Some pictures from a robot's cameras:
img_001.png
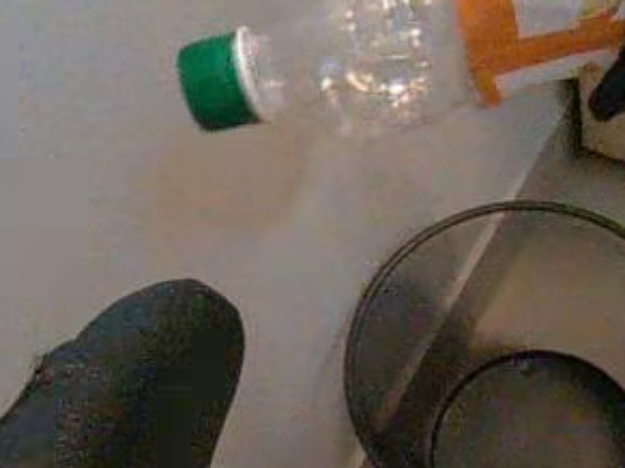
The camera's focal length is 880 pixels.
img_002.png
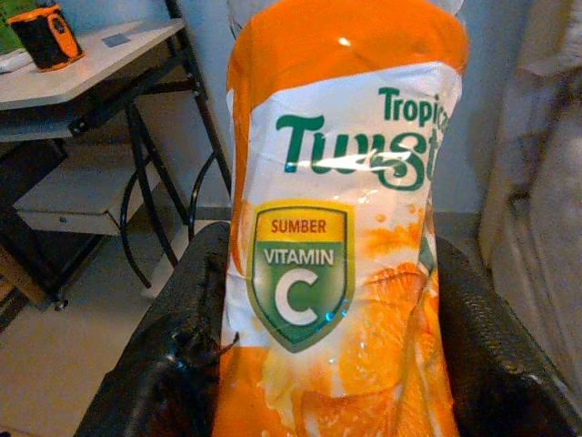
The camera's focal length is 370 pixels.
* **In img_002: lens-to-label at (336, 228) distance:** 6.0 centimetres
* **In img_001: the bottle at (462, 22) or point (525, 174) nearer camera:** the bottle at (462, 22)
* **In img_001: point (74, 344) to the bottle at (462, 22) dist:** 19.8 centimetres
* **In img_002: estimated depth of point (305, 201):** 6.1 centimetres
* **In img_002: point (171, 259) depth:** 77.4 centimetres
